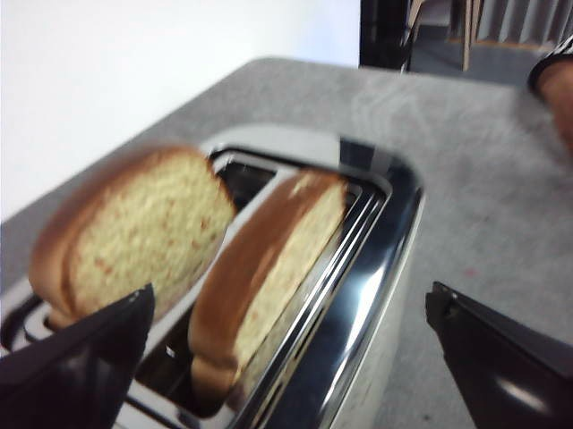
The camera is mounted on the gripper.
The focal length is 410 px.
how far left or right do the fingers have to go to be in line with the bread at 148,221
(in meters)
0.068 left
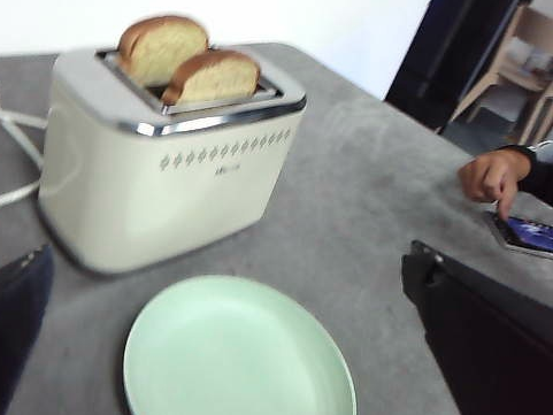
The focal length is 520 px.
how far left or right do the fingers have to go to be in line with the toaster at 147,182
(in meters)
0.072 left
